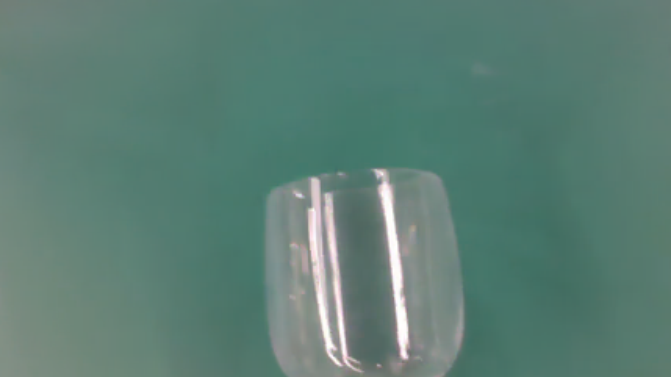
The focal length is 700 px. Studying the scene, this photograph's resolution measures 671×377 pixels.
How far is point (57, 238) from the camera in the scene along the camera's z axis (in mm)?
386

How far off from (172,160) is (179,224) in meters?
0.04

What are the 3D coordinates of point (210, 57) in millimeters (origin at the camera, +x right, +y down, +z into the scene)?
(-69, -72, 400)

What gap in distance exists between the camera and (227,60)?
1.305ft

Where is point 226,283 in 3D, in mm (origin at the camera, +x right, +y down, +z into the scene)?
(-56, 49, 365)

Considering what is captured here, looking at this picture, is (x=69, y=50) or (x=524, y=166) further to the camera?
(x=69, y=50)

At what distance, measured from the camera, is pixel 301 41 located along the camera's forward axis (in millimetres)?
394

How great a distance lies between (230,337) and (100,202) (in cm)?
10.4

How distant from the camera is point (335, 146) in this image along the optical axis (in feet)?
1.23

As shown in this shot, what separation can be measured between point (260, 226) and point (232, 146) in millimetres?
47

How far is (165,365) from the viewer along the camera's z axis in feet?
1.18

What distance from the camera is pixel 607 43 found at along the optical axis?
14.38 inches

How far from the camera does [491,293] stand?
0.34 meters

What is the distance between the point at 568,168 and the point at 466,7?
4.09 inches

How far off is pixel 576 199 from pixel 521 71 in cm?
7.4

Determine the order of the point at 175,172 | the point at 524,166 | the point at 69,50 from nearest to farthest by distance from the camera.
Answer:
the point at 524,166, the point at 175,172, the point at 69,50

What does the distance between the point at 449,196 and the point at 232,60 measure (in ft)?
0.47

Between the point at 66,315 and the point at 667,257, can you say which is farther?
the point at 66,315

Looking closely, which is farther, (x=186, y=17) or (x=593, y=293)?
(x=186, y=17)

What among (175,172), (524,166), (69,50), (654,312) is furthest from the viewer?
(69,50)

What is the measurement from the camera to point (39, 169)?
398 millimetres

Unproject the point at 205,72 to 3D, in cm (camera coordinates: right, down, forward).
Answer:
(-7.1, -6.3, 39.8)

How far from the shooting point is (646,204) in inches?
13.42
